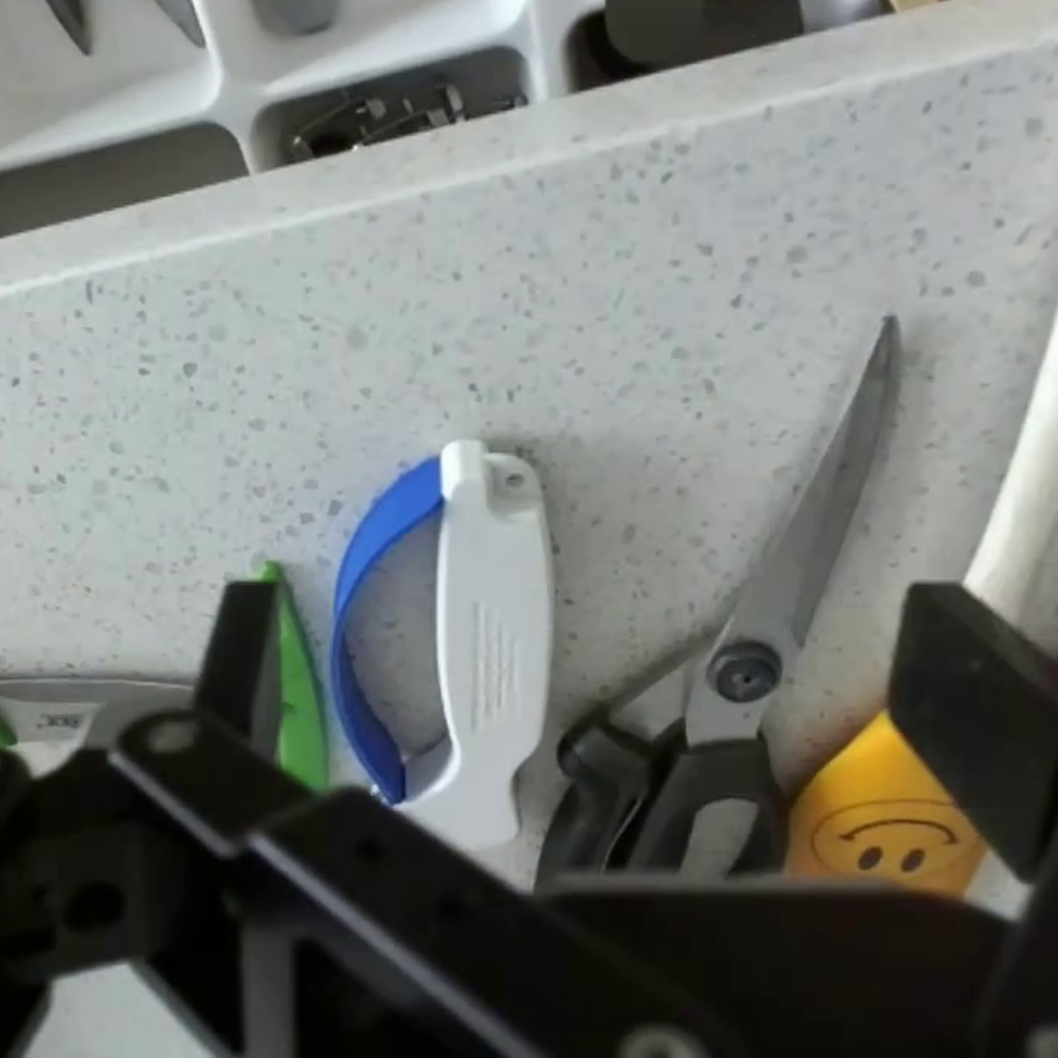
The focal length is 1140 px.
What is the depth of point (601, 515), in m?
0.294
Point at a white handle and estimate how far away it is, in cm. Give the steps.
Location: (490, 529)
Edges: (437, 641), (550, 654)
Apparent span = sqrt((550 - 437)^2 + (654 - 641)^2) = 114 px
True span ≈ 3.0 cm
Distance = focal length * true span / apparent span = 1140 * 3.0 / 114 = 30.0 cm
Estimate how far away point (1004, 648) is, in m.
0.134
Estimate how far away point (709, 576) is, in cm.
30.4
